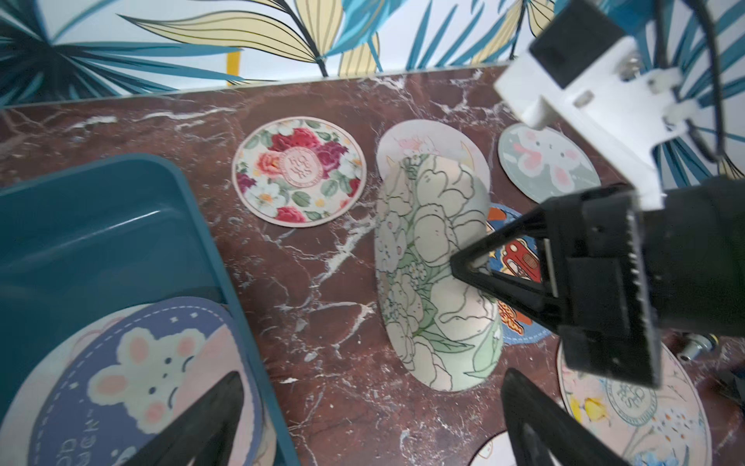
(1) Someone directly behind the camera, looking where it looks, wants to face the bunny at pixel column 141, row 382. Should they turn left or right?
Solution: left
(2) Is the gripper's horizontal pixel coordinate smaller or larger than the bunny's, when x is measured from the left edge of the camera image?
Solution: larger
